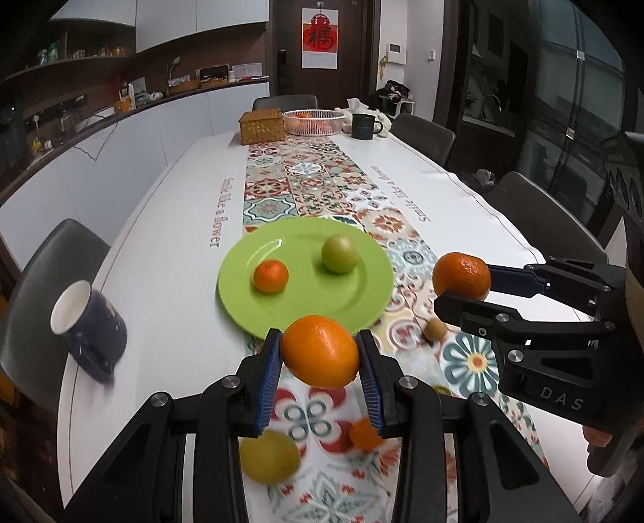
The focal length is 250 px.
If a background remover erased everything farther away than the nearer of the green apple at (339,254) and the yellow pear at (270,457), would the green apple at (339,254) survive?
No.
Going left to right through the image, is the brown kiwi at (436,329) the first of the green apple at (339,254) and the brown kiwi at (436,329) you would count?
No.
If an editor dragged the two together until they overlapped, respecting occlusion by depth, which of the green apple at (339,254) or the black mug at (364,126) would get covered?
The black mug.
